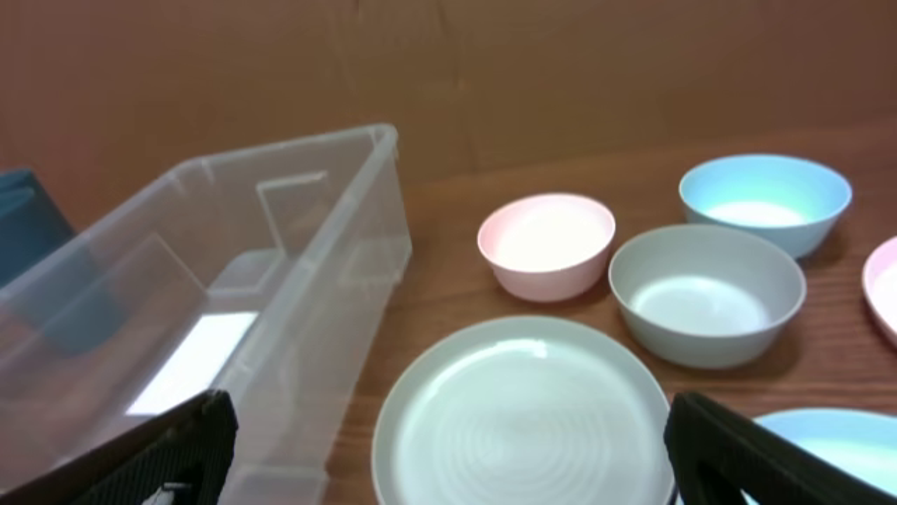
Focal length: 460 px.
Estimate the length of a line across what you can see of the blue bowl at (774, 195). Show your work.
Real size ≈ 12.1 cm
Opposite edges: (690, 171), (836, 220)
Apparent size = √((836 − 690)² + (220 − 171)²) = 154 px
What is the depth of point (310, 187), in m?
0.515
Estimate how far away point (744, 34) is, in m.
0.493
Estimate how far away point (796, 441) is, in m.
0.250
